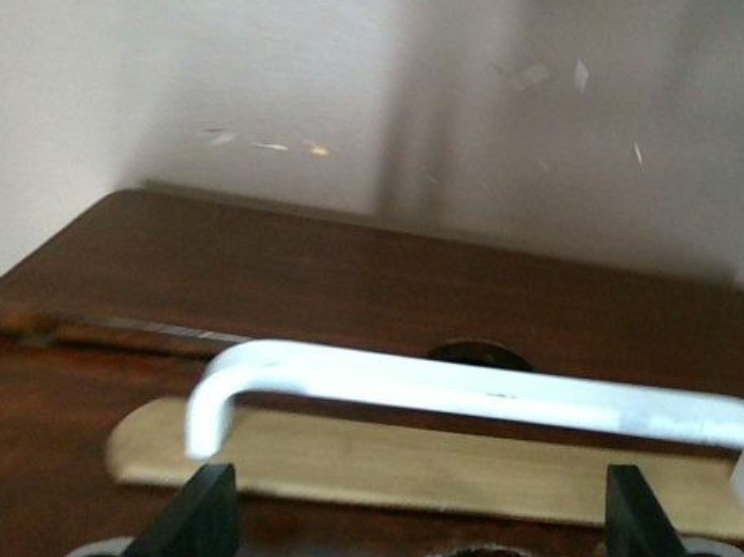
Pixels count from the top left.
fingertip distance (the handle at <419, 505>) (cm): 0.6
